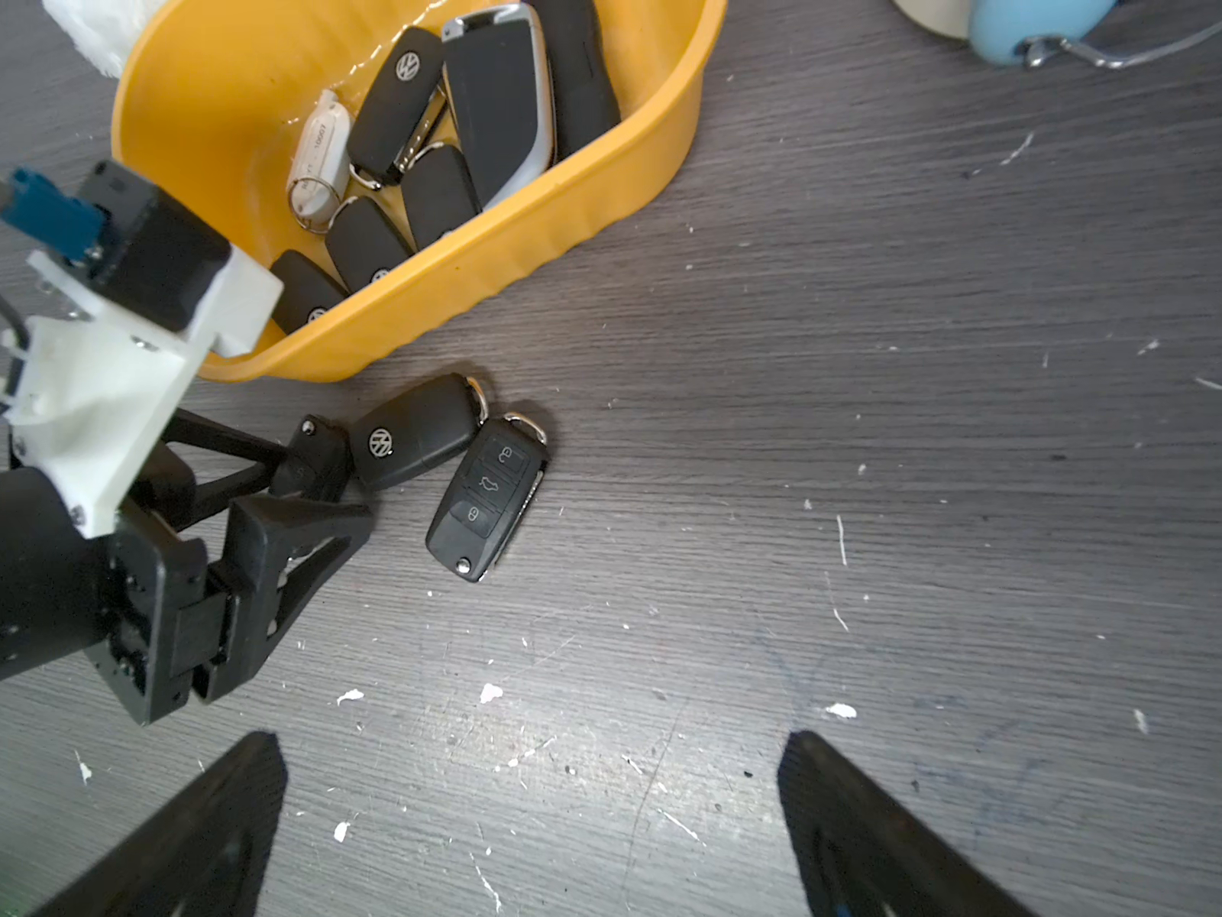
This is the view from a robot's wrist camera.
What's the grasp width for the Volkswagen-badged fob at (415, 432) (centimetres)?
~3.5 cm
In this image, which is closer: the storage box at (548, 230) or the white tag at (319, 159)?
the storage box
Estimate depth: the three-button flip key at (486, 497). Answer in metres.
~0.214 m
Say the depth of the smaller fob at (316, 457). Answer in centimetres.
~24.0 cm
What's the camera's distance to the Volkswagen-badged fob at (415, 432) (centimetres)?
~22.8 cm
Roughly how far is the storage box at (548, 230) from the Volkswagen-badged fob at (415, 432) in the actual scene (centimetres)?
~9.8 cm
